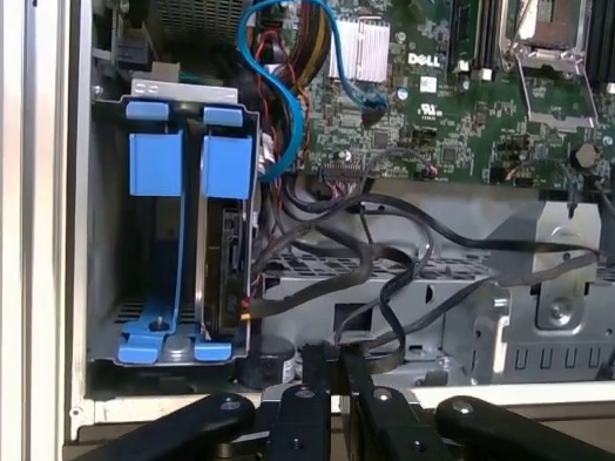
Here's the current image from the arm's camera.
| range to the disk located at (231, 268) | 21.0 cm |
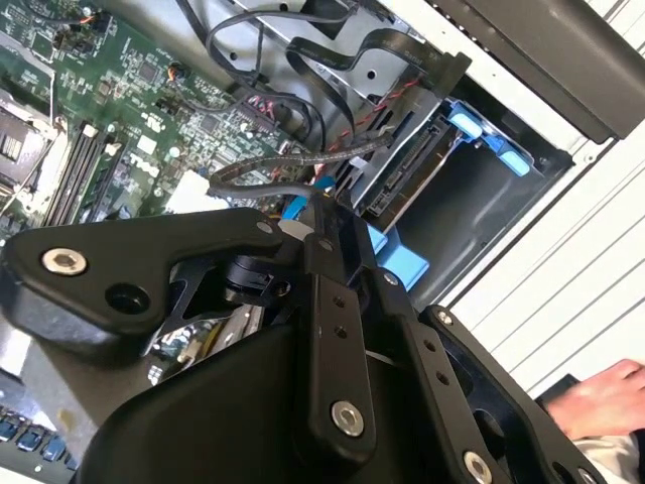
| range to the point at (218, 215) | 10.7 cm |
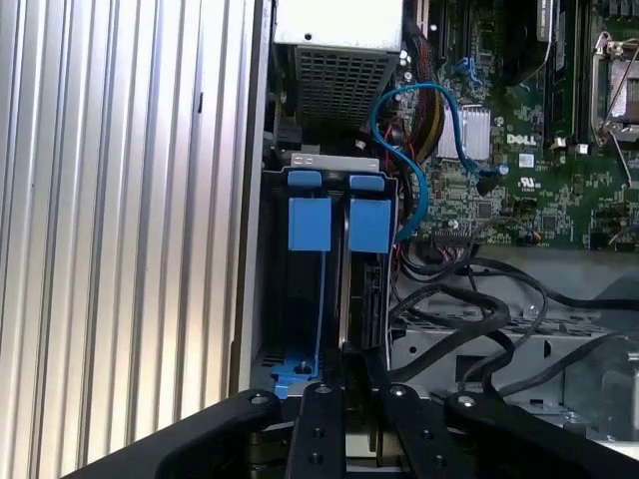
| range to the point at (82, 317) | 33.2 cm |
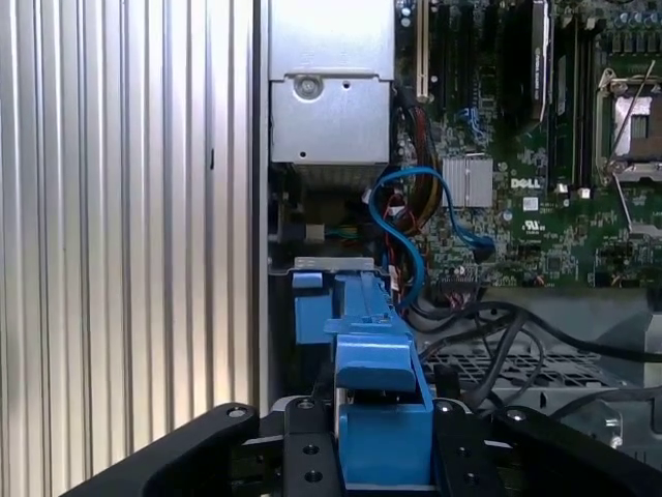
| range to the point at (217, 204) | 37.9 cm |
